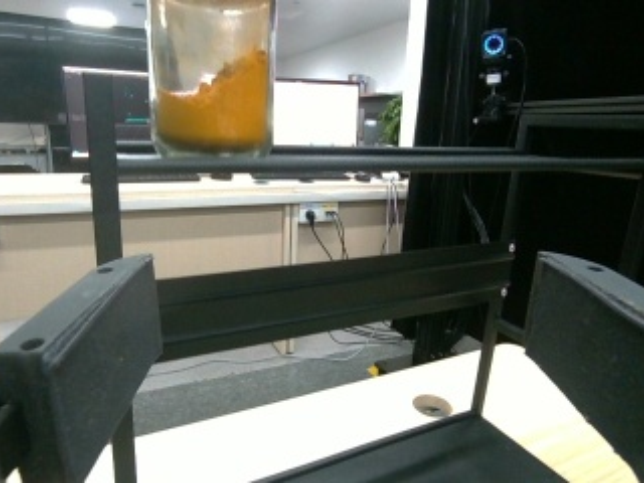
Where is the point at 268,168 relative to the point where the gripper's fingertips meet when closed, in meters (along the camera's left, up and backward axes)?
(0.030, 0.039, -0.079)

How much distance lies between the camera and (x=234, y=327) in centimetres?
30.2

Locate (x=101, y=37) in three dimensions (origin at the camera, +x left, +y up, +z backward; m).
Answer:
(1.702, 1.578, -3.274)

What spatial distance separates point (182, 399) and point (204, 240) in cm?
61.6

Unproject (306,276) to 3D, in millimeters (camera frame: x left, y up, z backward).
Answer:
(11, -26, -318)

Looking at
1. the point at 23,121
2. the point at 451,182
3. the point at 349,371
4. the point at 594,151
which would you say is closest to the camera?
the point at 594,151

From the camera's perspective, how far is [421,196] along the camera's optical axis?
5.055ft

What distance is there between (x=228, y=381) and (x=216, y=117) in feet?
5.627

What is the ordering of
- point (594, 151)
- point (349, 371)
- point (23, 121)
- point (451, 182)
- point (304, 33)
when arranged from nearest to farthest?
point (594, 151), point (451, 182), point (349, 371), point (23, 121), point (304, 33)

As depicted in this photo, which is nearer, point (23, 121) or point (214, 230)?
point (214, 230)

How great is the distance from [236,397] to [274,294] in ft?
4.866

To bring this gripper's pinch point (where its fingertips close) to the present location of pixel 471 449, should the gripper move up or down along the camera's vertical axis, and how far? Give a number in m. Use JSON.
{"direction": "down", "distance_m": 0.194}

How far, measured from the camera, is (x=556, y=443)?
1.495 feet

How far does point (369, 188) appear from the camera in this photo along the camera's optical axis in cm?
181.2

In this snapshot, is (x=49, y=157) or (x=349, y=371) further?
(x=49, y=157)

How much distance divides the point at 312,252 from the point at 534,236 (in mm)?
797

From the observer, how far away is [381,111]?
5.817m

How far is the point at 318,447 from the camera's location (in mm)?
429

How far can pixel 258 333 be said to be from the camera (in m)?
0.313

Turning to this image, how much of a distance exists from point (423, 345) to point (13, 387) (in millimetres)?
1617

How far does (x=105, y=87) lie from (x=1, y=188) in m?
1.500

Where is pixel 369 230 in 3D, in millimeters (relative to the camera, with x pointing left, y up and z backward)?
(-198, 47, -1866)

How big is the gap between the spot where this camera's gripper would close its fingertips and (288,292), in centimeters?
20.5

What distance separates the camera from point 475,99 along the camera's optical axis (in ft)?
4.621

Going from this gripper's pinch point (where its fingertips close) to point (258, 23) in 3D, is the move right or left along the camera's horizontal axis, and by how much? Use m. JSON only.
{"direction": "left", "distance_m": 0.033}

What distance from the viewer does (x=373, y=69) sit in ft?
18.630

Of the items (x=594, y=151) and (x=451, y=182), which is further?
(x=451, y=182)
